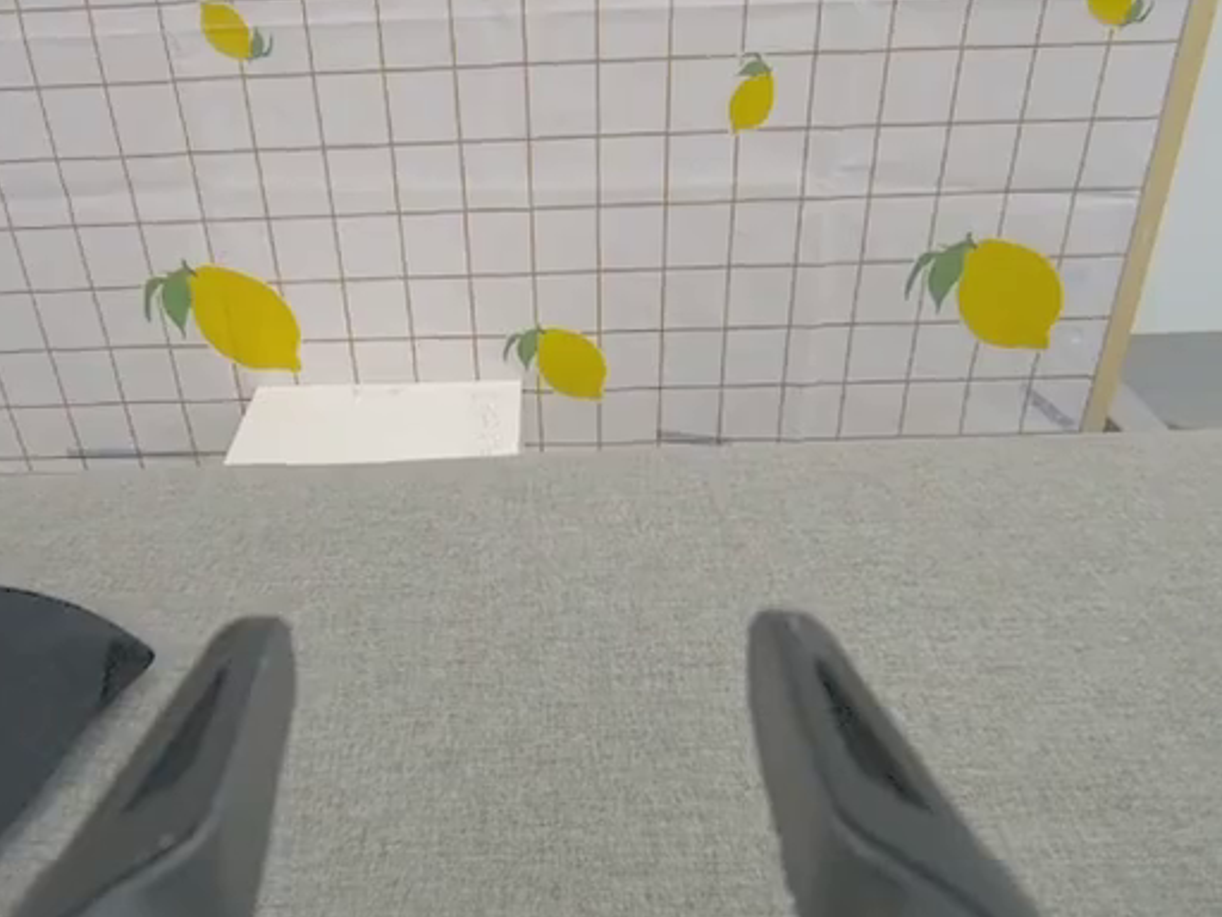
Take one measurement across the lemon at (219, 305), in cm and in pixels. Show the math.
Actual size ≈ 11.9 cm
Opposite edges: (166, 274), (300, 353)
Size in the image = √((300 − 166)² + (353 − 274)²) = 156 px
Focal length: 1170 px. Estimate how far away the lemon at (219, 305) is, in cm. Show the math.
Distance = focal length × actual size / size in the image = 1170 × 11.9 / 156 = 89.2 cm
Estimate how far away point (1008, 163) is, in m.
0.828
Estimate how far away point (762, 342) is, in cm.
91.8
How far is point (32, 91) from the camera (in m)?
0.829
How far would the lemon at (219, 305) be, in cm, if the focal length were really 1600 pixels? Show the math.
Distance = focal length × actual size / size in the image = 1600 × 11.9 / 156 = 122.1 cm
